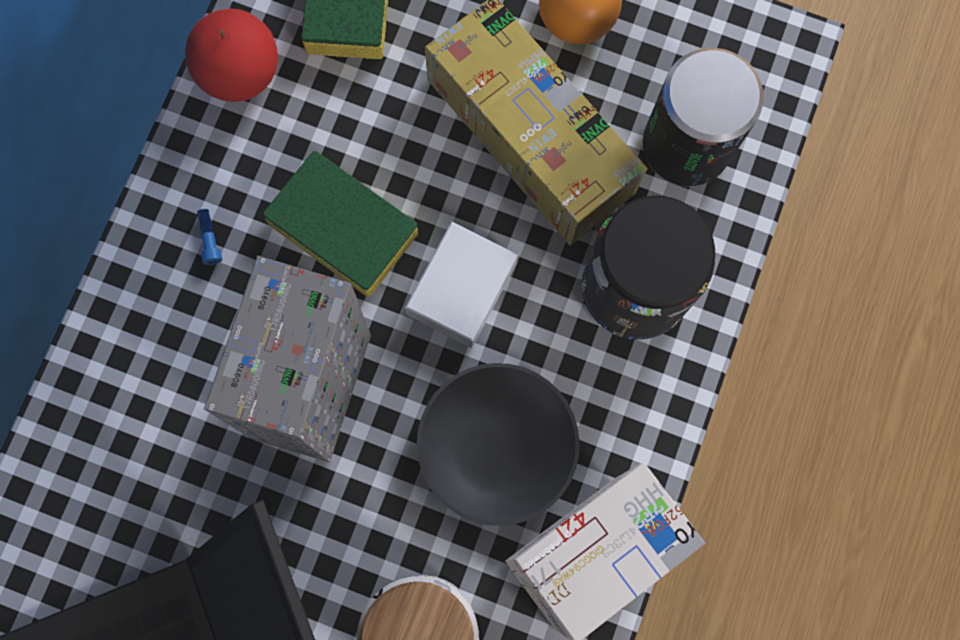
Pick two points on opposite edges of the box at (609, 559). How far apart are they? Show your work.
Physical size ~ 6.5 cm
Edges: (572, 510), (637, 595)
Size in the image = sqrt((637 - 572)**2 + (595 - 510)**2) = 107 px
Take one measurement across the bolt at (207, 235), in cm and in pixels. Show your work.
Physical size ~ 4.7 cm
Edges: (202, 209), (213, 264)
Size in the image = sqrt((213 - 202)**2 + (264 - 209)**2) = 56 px
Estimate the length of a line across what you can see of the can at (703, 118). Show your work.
Physical size ~ 7.0 cm
Edges: (658, 96), (744, 139)
Size in the image = sqrt((744 - 658)**2 + (139 - 96)**2) = 96 px
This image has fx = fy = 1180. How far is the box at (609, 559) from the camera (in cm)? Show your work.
Depth = focal length * physical size / size in the image = 1180 * 6.5 / 107 = 71.7 cm
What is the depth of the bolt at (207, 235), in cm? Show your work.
Depth = focal length * physical size / size in the image = 1180 * 4.7 / 56 = 99.0 cm
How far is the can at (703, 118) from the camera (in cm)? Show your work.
Depth = focal length * physical size / size in the image = 1180 * 7.0 / 96 = 86.0 cm
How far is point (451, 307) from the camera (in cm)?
90.8
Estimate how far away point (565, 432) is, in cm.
90.4
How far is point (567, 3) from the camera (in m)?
0.934
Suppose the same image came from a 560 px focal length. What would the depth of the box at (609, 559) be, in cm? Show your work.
Depth = focal length * physical size / size in the image = 560 * 6.5 / 107 = 34.0 cm
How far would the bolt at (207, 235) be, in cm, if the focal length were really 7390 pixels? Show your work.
Depth = focal length * physical size / size in the image = 7390 * 4.7 / 56 = 620.2 cm
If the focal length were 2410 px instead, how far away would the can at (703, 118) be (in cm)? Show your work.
Depth = focal length * physical size / size in the image = 2410 * 7.0 / 96 = 175.7 cm
